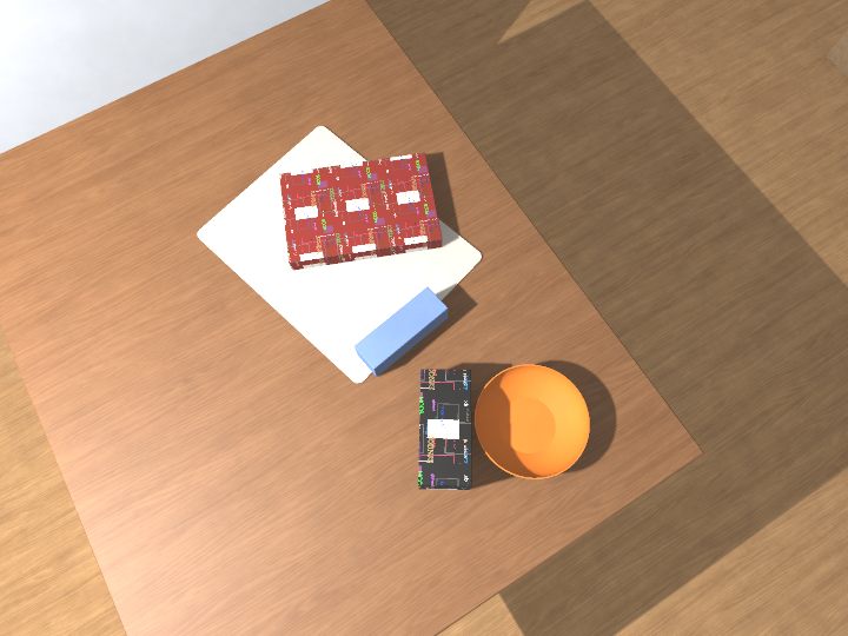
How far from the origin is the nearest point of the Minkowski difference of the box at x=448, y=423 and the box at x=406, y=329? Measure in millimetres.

44 mm

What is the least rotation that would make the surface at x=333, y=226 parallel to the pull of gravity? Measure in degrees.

90°

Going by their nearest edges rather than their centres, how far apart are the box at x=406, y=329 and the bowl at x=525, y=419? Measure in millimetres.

112 mm

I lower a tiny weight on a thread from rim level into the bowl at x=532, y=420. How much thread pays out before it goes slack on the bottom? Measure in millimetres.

39 mm

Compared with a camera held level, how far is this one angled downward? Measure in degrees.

71°

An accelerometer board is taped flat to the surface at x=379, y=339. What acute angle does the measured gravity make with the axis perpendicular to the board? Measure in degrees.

0°

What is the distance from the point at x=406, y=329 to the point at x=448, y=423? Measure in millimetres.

143 mm

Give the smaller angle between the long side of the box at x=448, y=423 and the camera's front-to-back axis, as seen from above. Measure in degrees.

2°

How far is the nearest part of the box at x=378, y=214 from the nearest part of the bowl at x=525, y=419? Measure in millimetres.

216 mm

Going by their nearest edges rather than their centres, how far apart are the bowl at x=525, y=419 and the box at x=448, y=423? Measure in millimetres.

5 mm

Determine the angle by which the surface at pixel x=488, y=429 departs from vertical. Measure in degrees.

53°

